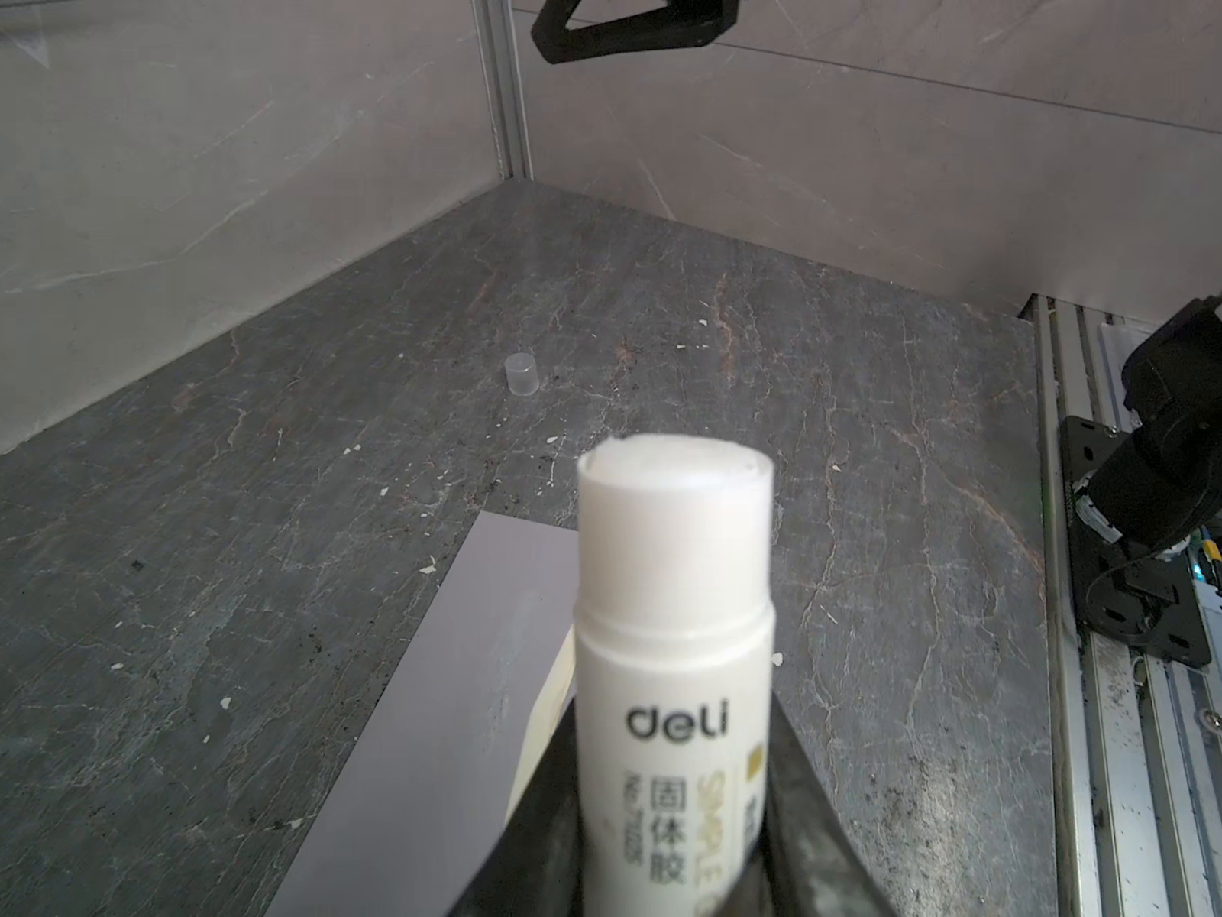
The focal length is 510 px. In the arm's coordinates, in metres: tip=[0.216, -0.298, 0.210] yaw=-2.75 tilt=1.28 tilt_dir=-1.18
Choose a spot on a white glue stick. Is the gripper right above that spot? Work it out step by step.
White glue stick: pixel (673, 613)
Where the gripper would land: (671, 730)
Offset right in the image ~ -0.001 m
Offset up in the image ~ -0.007 m (as if seen from straight overhead; perspective puts the point's pixel above the landing spot)
Image right, in the arm's axes = (cos(yaw), sin(yaw)) = (cos(-2.75), sin(-2.75)) = (-0.924, -0.382)
Image up, in the arm's axes = (-sin(yaw), cos(yaw)) = (0.382, -0.924)
Move = offset right * image right + offset up * image up = -0.001 * (-0.924, -0.382) + (-0.007) * (0.382, -0.924) = (-0.002, 0.007) m
Target = tip + move = (0.216, -0.298) + (-0.002, 0.007) = (0.214, -0.291) m
Length of the move = sqrt((-0.002)**2 + 0.007**2) = 0.007 m
Lined up (within 0.02 m)? 0.007 < 0.02, so yes
